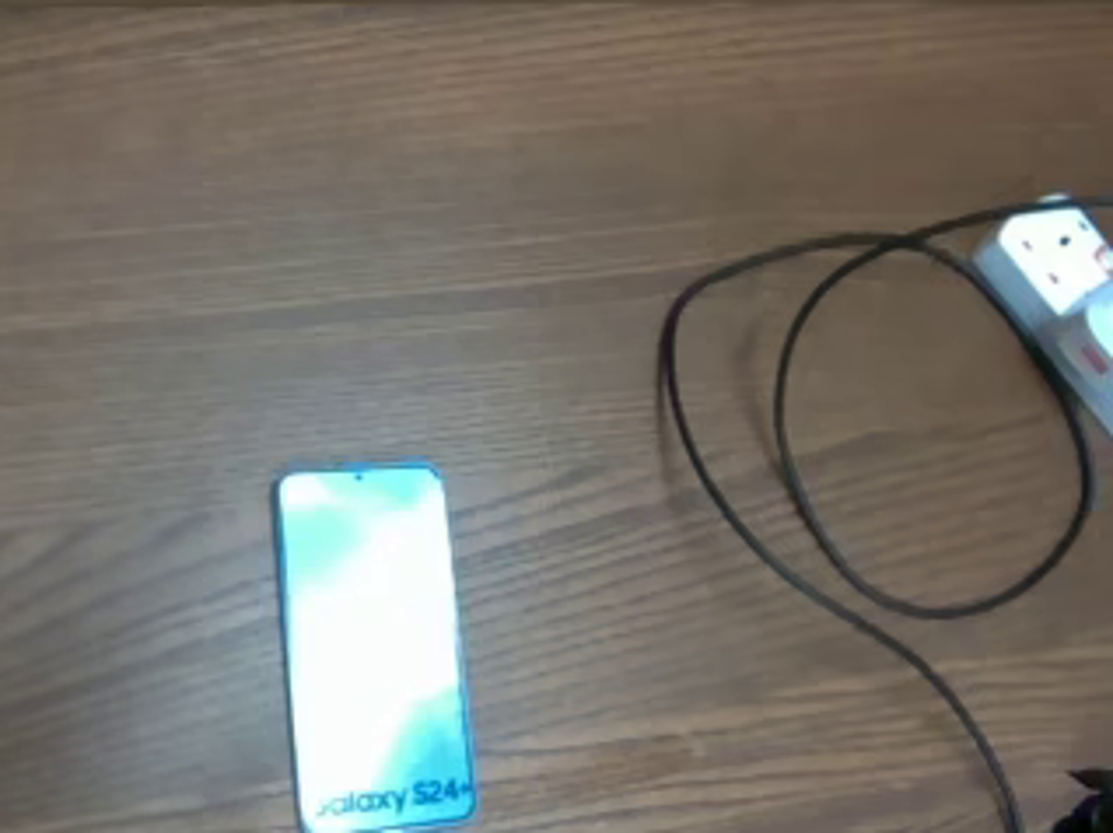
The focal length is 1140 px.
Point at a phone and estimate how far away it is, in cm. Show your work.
Position in the image: (369, 579)
Opposite edges: (356, 466), (389, 832)
Size in pixels = sqrt((389 - 356)^2 + (832 - 466)^2) = 367 px
Actual size ≈ 15.9 cm
Distance = focal length * actual size / size in pixels = 1140 * 15.9 / 367 = 49.4 cm
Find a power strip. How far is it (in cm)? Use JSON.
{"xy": [1083, 299], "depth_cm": 59.5}
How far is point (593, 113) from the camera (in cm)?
59.8
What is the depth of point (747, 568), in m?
0.553
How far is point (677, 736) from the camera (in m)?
0.525
